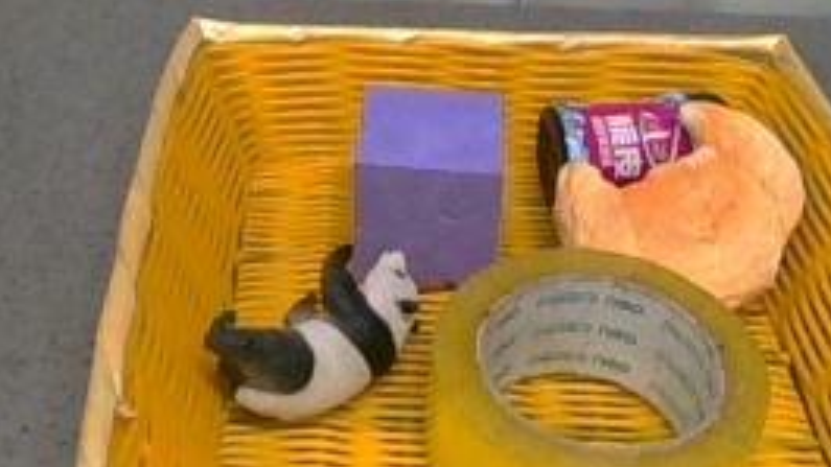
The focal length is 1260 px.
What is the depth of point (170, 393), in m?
0.411
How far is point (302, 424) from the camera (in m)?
0.443
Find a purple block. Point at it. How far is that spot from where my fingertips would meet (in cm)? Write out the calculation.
Where the fingertips would meet: at (463, 342), depth ≈ 10.2 cm
Purple block: at (434, 142), depth ≈ 48.7 cm
Ahead = object depth − fingertip depth = 48.7 − 10.2 = 38.5 cm
Right of the fingertips ≈ 2.8 cm
Down from the fingertips ≈ -0.8 cm
Straight-line distance = √(ahead² + right² + down²) = √(38.5² + 2.8² + (-0.8)²) = 38.6 cm
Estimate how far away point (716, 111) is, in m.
0.510
